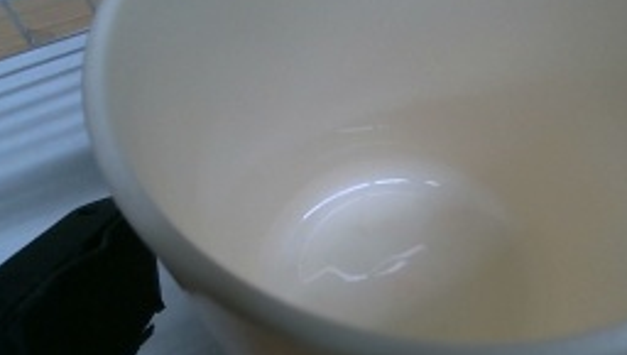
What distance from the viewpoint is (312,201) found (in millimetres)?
133

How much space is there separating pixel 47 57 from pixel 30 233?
0.072m

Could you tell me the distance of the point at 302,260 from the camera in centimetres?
12.6

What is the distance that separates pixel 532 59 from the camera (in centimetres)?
9.8

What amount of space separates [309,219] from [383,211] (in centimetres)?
1.8

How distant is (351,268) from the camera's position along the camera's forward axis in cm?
12.4

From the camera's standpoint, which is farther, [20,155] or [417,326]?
[20,155]

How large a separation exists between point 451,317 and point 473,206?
0.030 meters

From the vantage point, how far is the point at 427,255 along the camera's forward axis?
12.3 cm

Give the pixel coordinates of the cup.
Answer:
[461, 135]

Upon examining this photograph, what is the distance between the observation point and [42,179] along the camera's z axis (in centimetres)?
16.4

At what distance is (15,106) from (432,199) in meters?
0.141

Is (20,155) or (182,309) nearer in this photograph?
(182,309)

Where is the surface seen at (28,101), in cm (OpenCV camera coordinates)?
(-9.5, -2.5, 18.2)

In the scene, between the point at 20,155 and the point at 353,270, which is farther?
the point at 20,155

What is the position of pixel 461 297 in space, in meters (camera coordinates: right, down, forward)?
(0.033, 0.026, 0.115)

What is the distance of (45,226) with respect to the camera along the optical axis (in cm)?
15.5

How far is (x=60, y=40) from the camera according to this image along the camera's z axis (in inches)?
7.79
